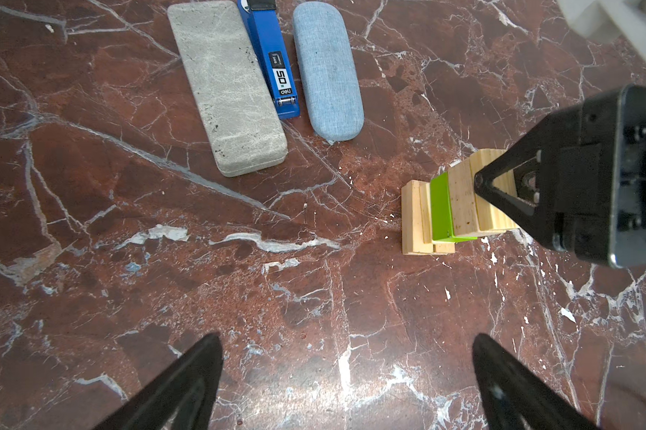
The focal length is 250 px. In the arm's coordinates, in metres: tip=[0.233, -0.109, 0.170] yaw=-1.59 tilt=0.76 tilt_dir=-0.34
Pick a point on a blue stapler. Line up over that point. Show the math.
Blue stapler: pixel (271, 61)
Spot straight below the gripper: (300, 305)
Offset right in the image ≈ -0.042 m
Offset up in the image ≈ 0.220 m
Image right, in the arm's axes = (cos(yaw), sin(yaw)) = (cos(-1.59), sin(-1.59)) = (-0.019, -1.000)
Image up, in the arm's axes = (-sin(yaw), cos(yaw)) = (1.000, -0.019)
Move = offset right · image right + offset up · image up = -0.042 · (-0.019, -1.000) + 0.220 · (1.000, -0.019) = (0.221, 0.038) m
Goal = tip + move = (0.233, -0.109) + (0.221, 0.038) = (0.454, -0.071) m
Length of the move = √(0.221² + 0.038²) = 0.224 m
Lined up before moving (within 0.02 m)? 0.224 ≥ 0.02, so no
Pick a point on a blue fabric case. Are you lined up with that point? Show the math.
Blue fabric case: pixel (328, 69)
Spot straight below the gripper: (300, 305)
Offset right in the image ≈ 0.017 m
Offset up in the image ≈ 0.227 m
Image right, in the arm's axes = (cos(yaw), sin(yaw)) = (cos(-1.59), sin(-1.59)) = (-0.019, -1.000)
Image up, in the arm's axes = (-sin(yaw), cos(yaw)) = (1.000, -0.019)
Move = offset right · image right + offset up · image up = 0.017 · (-0.019, -1.000) + 0.227 · (1.000, -0.019) = (0.227, -0.021) m
Goal = tip + move = (0.233, -0.109) + (0.227, -0.021) = (0.460, -0.130) m
Length of the move = √(0.227² + (-0.021)²) = 0.228 m
Lined up (within 0.02 m)? 0.228 ≥ 0.02, so no
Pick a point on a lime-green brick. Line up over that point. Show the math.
Lime-green brick: pixel (442, 208)
Spot straight below the gripper: (300, 305)
Offset right in the image ≈ 0.125 m
Offset up in the image ≈ 0.084 m
Image right, in the arm's axes = (cos(yaw), sin(yaw)) = (cos(-1.59), sin(-1.59)) = (-0.019, -1.000)
Image up, in the arm's axes = (-sin(yaw), cos(yaw)) = (1.000, -0.019)
Move = offset right · image right + offset up · image up = 0.125 · (-0.019, -1.000) + 0.084 · (1.000, -0.019) = (0.082, -0.127) m
Goal = tip + move = (0.233, -0.109) + (0.082, -0.127) = (0.315, -0.236) m
Length of the move = √(0.082² + (-0.127)²) = 0.151 m
Lined up before moving (within 0.02 m)? 0.151 ≥ 0.02, so no
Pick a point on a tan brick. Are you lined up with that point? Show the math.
Tan brick: pixel (462, 199)
Spot straight below the gripper: (300, 305)
Offset right in the image ≈ 0.124 m
Offset up in the image ≈ 0.085 m
Image right, in the arm's axes = (cos(yaw), sin(yaw)) = (cos(-1.59), sin(-1.59)) = (-0.019, -1.000)
Image up, in the arm's axes = (-sin(yaw), cos(yaw)) = (1.000, -0.019)
Move = offset right · image right + offset up · image up = 0.124 · (-0.019, -1.000) + 0.085 · (1.000, -0.019) = (0.083, -0.126) m
Goal = tip + move = (0.233, -0.109) + (0.083, -0.126) = (0.316, -0.235) m
Length of the move = √(0.083² + (-0.126)²) = 0.151 m
Lined up (within 0.02 m)? 0.151 ≥ 0.02, so no
